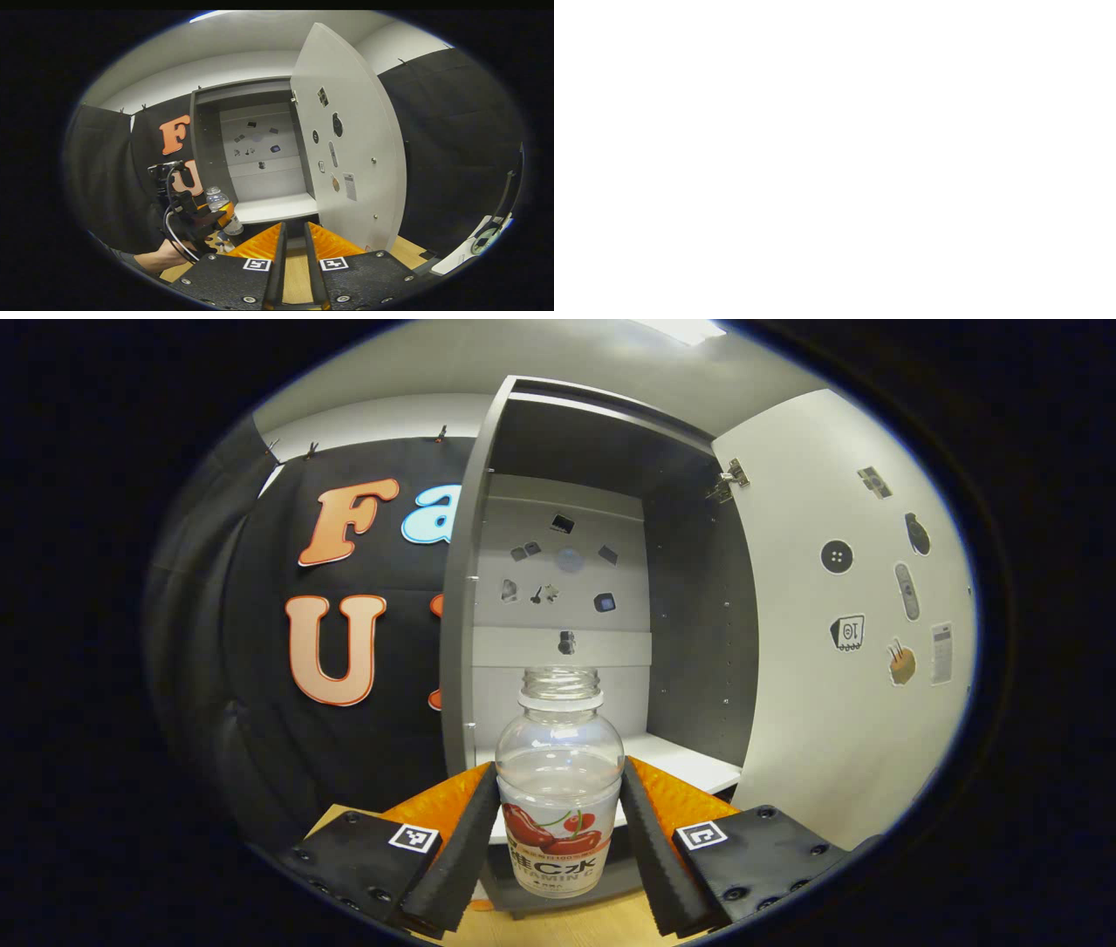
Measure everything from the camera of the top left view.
Query: Please tell me the depth of the point at (252, 170) as seen from the camera. I need it in inches.
Result: 33.4
Query: How far into the scene is the open door @ (354, 145), counting from the camera? I need it in inches.
Result: 8.7
Query: Is the bench @ (294, 282) nearer to the camera than the point at (265, 161), or the other way round?
Result: bench @ (294, 282)
Query: Relative to the camera, is the point at (417, 126) farther off than the point at (345, 145)?
Result: yes
Query: Along the viewing direction, how far away is the point at (369, 73)? I need it in inches.
Result: 5.5
Query: i need the depth for the point at (186, 149)
I need it in inches.
Result: 38.6
